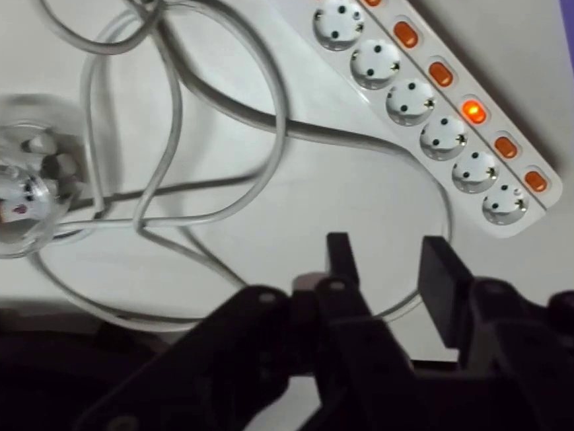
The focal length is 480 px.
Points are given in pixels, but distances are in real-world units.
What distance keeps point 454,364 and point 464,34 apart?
1.177ft

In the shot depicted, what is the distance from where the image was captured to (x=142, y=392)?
8.8 centimetres

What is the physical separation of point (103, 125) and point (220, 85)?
12.3 centimetres

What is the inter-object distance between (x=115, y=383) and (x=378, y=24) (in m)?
0.439

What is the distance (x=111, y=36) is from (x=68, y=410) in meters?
0.383

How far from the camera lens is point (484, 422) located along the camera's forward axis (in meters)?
0.084

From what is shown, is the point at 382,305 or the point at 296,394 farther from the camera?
the point at 296,394

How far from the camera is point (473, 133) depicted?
1.299ft

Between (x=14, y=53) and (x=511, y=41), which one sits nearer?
(x=511, y=41)

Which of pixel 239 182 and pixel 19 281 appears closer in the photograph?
pixel 239 182

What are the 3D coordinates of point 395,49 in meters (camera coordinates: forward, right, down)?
(0.374, 0.085, -0.129)

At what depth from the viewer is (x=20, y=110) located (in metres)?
0.470

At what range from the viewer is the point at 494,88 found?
41.2 centimetres

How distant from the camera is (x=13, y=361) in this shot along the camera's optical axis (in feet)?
1.752

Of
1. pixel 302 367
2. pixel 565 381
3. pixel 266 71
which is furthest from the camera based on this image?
pixel 266 71

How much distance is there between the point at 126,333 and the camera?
1.928 ft

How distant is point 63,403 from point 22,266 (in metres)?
0.159

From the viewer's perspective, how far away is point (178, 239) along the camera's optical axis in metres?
0.519

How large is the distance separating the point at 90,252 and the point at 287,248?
0.218 meters

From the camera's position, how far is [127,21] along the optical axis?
41.3 centimetres

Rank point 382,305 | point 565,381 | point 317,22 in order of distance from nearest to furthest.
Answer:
point 565,381, point 317,22, point 382,305

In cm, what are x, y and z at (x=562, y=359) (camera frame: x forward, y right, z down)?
(9.1, 5.2, 2.7)

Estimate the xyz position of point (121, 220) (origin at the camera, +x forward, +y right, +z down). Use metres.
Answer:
(0.501, -0.169, 0.005)
